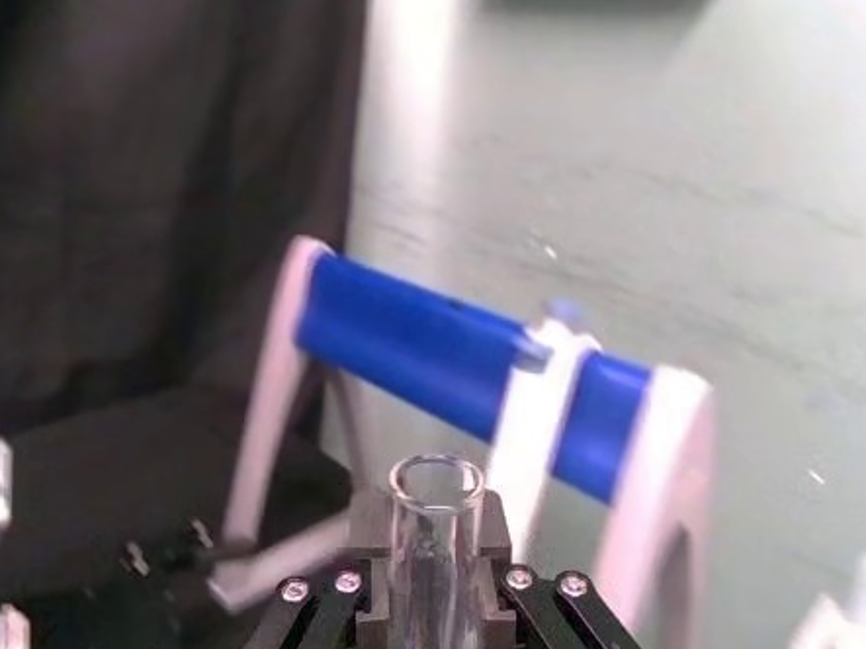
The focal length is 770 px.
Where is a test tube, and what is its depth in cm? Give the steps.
Position in the image: (450, 603)
Opposite edges: (391, 562), (475, 563)
Apparent size = sqrt((475 - 391)^2 + (563 - 562)^2) = 84 px
Real size ≈ 1.5 cm
Depth = focal length * real size / apparent size = 770 * 1.5 / 84 = 13.8 cm
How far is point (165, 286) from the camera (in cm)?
87.5
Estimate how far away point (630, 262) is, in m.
0.83
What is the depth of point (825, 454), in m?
0.72
